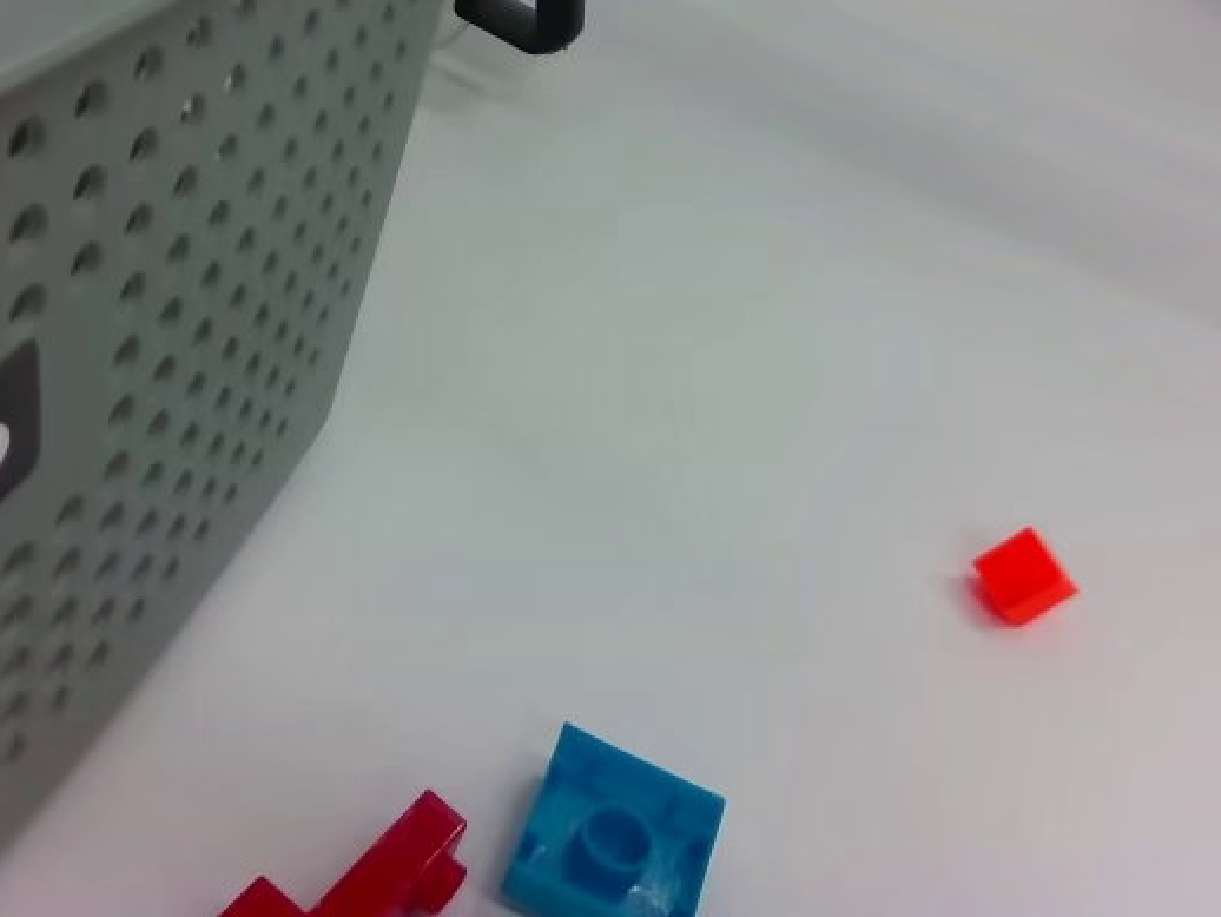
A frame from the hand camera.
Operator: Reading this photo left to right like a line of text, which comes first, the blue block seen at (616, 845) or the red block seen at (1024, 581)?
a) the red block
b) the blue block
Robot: b
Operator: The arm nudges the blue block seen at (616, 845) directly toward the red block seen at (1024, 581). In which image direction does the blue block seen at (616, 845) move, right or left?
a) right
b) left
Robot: a
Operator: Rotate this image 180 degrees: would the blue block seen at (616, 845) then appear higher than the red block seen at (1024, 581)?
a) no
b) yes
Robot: b
